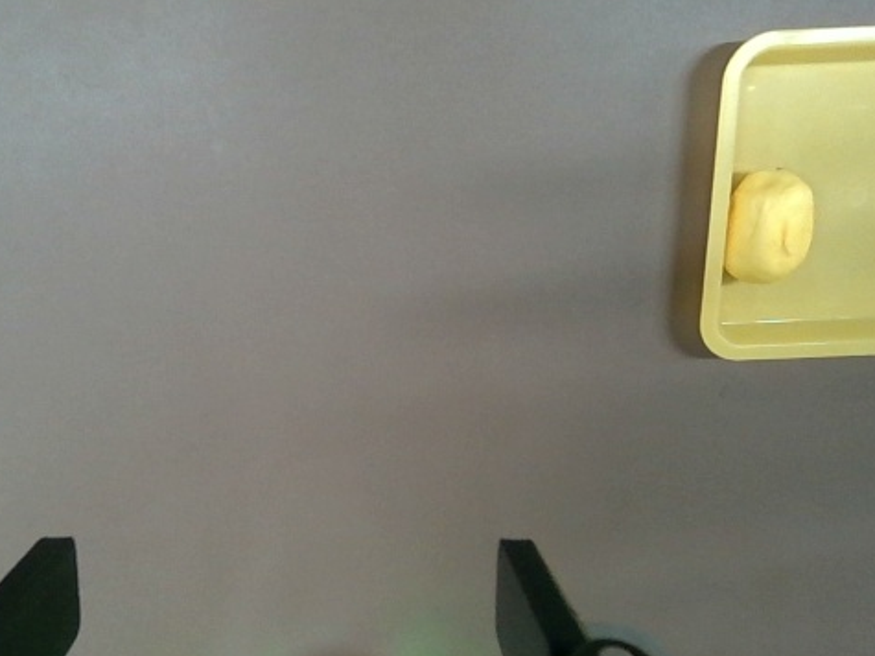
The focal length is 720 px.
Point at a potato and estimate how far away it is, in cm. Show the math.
Location: (765, 225)
Endpoints: (764, 282), (777, 170)
Span in the image = √((777 - 764)² + (282 - 170)²) = 113 px
Physical span ≈ 8.8 cm
Distance = focal length · physical span / span in the image = 720 · 8.8 / 113 = 56.1 cm
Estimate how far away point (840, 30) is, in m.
0.54
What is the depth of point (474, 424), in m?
0.64
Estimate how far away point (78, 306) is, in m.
0.62
